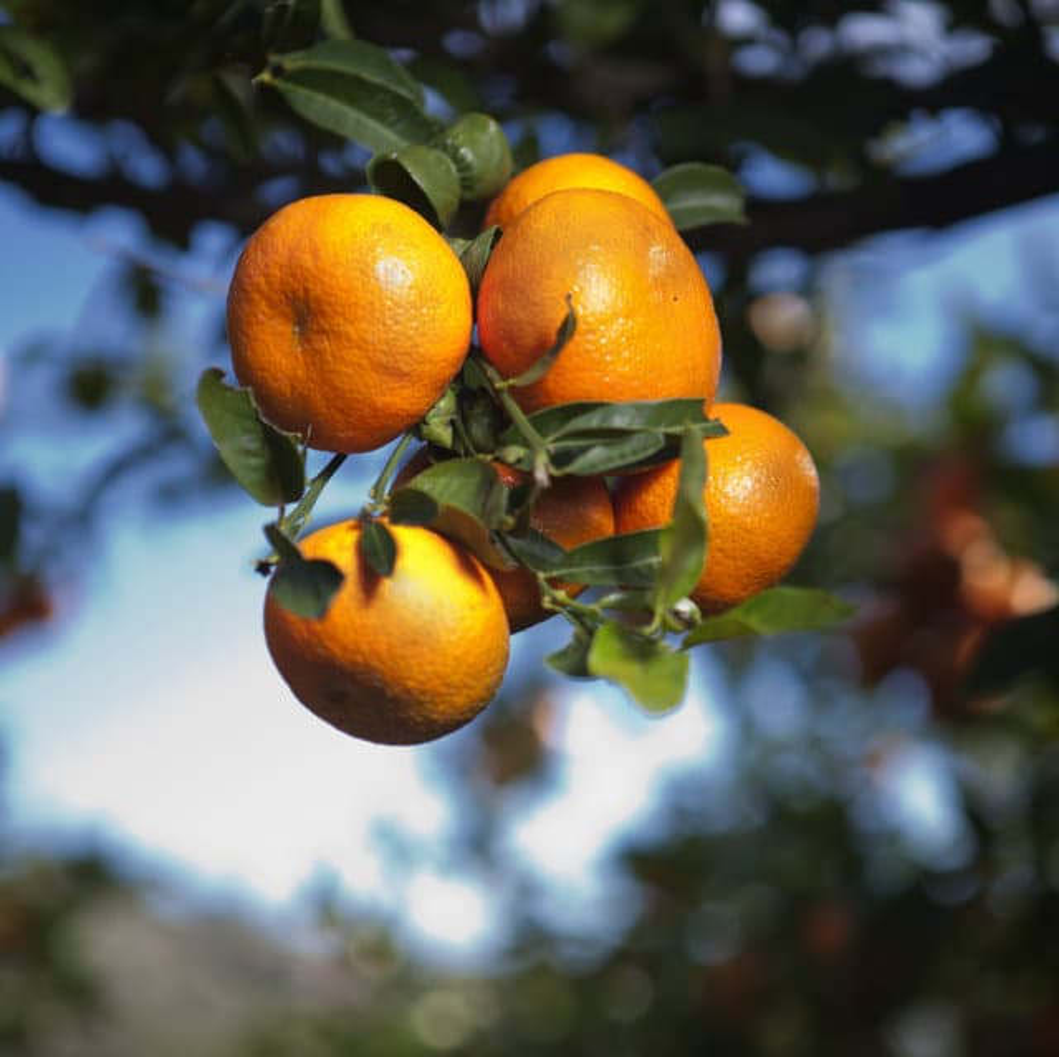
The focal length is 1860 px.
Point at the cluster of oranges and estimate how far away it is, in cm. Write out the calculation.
Position in the image: (407, 343)
Edge pixels: (308, 705), (641, 179)
Size in the image = √((641 − 308)² + (705 − 179)²) = 623 px
True size ≈ 16.9 cm
Depth = focal length × true size ÷ size in the image = 1860 × 16.9 ÷ 623 = 50.5 cm
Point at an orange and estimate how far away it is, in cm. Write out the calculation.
Position in the image: (348, 318)
Edge pixels: (338, 450), (358, 196)
Size in the image = √((358 − 338)² + (450 − 196)²) = 255 px
True size ≈ 6.9 cm
Depth = focal length × true size ÷ size in the image = 1860 × 6.9 ÷ 255 = 50.3 cm
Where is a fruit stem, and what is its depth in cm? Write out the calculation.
Position in the image: (522, 427)
Edge pixels: (483, 361), (550, 482)
Size in the image = √((550 − 483)² + (482 − 361)²) = 138 px
True size ≈ 3.6 cm
Depth = focal length × true size ÷ size in the image = 1860 × 3.6 ÷ 138 = 48.5 cm
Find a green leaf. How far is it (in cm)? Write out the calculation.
Position in the image: (621, 419)
Edge pixels: (505, 434), (718, 422)
Size in the image = √((718 − 505)² + (434 − 422)²) = 213 px
True size ≈ 5.6 cm
Depth = focal length × true size ÷ size in the image = 1860 × 5.6 ÷ 213 = 48.9 cm
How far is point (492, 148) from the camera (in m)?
0.57
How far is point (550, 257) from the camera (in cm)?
50.3
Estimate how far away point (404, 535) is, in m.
0.50
